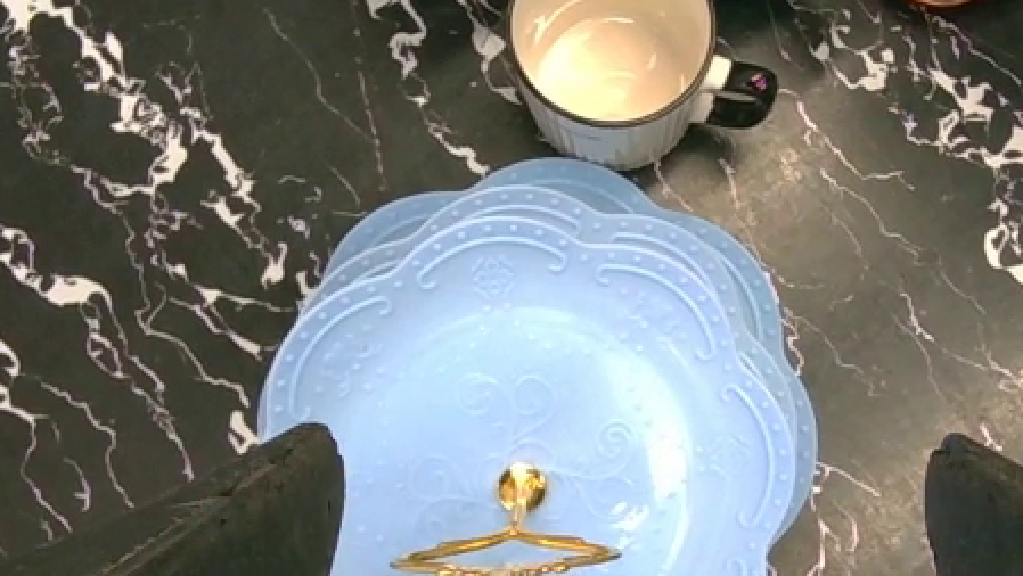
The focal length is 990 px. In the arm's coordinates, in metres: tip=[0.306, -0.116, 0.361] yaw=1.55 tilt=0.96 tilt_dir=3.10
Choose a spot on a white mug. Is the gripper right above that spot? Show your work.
White mug: pixel (625, 76)
Going straight down, the gripper lands at: (615, 427)
Error right in the picture ~ 0.005 m
Error up in the picture ~ 0.145 m
Picture right, in the arm's axes = (cos(yaw), sin(yaw)) = (cos(1.55), sin(1.55)) = (0.021, 1.000)
Picture up, in the arm's axes = (-sin(yaw), cos(yaw)) = (-1.000, 0.021)
Move = error right * picture right + error up * picture up = 0.005 * (0.021, 1.000) + 0.145 * (-1.000, 0.021) = (-0.145, 0.008) m
Target = tip + move = (0.306, -0.116) + (-0.145, 0.008) = (0.161, -0.108) m
Distance to move = sqrt((-0.145)**2 + 0.008**2) = 0.145 m
Lined up (within 0.02 m)? 0.145 >= 0.02, so no
